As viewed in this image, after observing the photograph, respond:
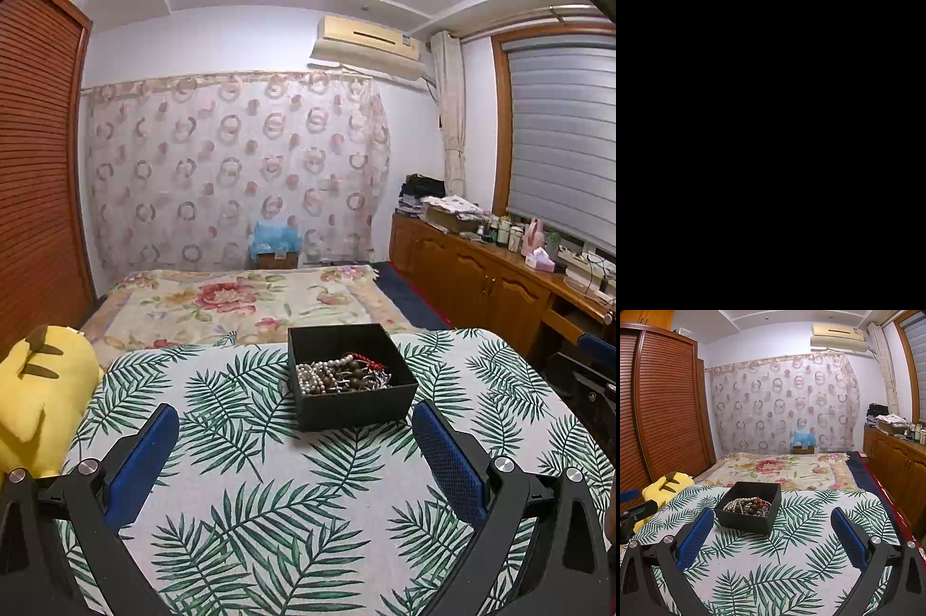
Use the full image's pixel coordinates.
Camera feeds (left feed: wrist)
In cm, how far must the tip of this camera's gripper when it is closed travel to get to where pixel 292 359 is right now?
20.6

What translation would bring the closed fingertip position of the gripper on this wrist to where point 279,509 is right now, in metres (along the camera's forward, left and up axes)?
(0.081, 0.019, -0.134)

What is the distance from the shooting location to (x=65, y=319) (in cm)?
84.0

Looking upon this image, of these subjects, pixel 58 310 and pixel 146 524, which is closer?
pixel 146 524

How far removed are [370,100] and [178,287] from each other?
1.95 metres

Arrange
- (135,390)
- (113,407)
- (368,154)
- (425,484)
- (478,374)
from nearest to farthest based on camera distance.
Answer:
(425,484), (113,407), (135,390), (478,374), (368,154)

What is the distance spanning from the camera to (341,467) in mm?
254

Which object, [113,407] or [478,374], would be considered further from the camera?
[478,374]

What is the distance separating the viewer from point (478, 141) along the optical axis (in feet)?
5.37

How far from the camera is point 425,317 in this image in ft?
3.73

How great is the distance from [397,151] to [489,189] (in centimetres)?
80.3

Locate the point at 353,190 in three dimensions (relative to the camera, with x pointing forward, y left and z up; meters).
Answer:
(2.102, -0.352, 0.907)

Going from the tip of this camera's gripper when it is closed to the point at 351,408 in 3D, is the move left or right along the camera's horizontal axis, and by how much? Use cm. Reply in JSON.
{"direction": "right", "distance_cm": 5.1}

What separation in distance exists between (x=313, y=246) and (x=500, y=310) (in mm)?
1433

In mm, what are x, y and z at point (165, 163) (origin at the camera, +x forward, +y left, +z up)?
(1698, 987, 1033)

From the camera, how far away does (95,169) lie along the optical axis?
153.2cm

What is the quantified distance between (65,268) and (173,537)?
1143 millimetres

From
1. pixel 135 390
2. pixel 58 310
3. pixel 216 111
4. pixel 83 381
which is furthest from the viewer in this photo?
pixel 216 111

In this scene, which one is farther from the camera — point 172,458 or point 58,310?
point 58,310

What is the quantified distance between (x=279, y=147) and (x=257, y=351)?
1.91 meters

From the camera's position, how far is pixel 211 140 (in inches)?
67.93

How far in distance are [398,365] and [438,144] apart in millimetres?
2509

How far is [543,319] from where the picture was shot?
1025 mm

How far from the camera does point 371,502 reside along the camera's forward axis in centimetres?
21.8

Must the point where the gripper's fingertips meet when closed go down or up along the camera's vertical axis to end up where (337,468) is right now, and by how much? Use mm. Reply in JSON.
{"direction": "down", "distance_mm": 114}

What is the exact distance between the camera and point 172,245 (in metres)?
1.96

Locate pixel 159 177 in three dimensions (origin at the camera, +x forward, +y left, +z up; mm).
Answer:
(1732, 1037, 940)
